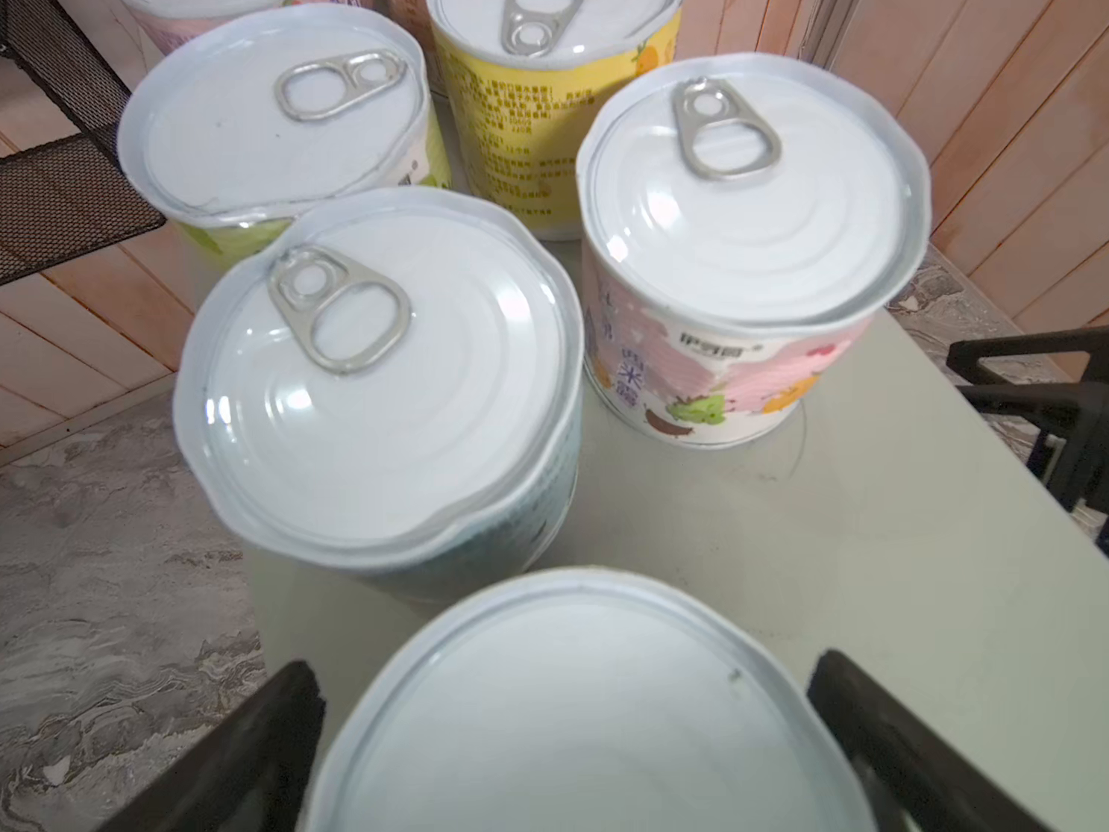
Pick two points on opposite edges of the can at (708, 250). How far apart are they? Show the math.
Physical size ≈ 7.0 cm
Endpoints: (584, 256), (926, 242)
Size in pixels = √((926 − 584)² + (256 − 242)²) = 342 px
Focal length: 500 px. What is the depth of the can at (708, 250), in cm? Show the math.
Distance = focal length × physical size / size in pixels = 500 × 7.0 / 342 = 10.2 cm
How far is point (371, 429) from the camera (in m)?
0.091
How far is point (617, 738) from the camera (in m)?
0.068
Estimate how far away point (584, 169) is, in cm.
11.3
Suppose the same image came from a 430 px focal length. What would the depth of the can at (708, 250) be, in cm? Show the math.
Distance = focal length × physical size / size in pixels = 430 × 7.0 / 342 = 8.8 cm
